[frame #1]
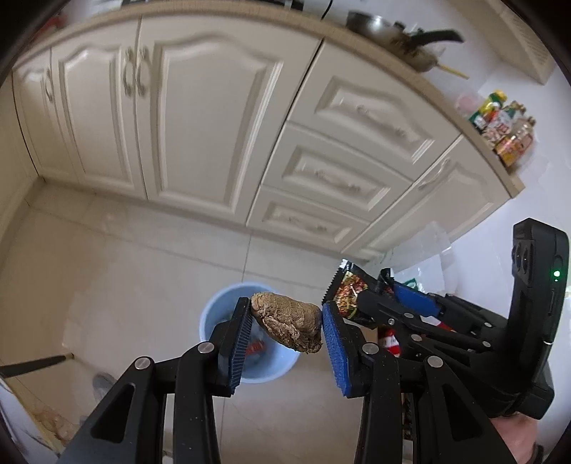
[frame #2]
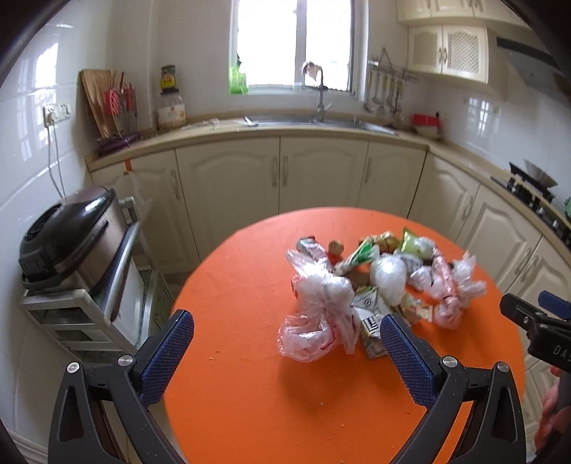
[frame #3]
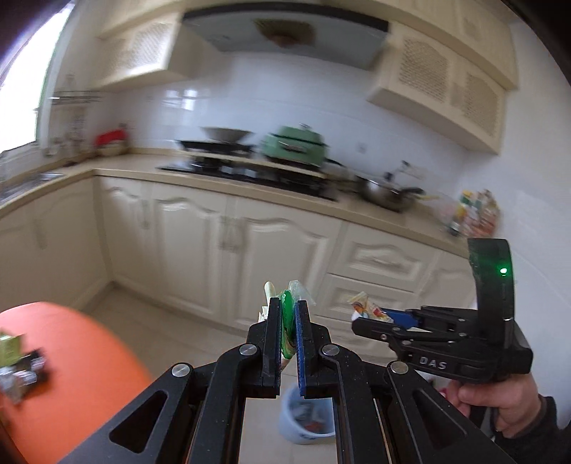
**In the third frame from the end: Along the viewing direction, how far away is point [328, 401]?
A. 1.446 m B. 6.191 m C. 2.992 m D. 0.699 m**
D.

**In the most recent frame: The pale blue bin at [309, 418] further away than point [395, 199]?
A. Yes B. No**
B.

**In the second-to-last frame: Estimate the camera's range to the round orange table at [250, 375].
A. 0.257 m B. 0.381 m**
A.

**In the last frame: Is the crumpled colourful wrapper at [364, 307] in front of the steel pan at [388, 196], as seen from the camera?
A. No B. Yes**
B.

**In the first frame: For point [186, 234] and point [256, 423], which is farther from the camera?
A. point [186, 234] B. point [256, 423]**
A.

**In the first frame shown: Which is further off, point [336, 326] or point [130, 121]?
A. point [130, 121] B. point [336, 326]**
A.

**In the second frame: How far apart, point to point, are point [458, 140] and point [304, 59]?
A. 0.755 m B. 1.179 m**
B.

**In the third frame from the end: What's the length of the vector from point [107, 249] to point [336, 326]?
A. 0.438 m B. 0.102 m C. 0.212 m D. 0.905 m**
D.

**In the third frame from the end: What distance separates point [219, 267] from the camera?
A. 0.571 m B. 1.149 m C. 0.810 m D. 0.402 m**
C.

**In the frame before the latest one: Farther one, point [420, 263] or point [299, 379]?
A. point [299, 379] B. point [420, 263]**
B.

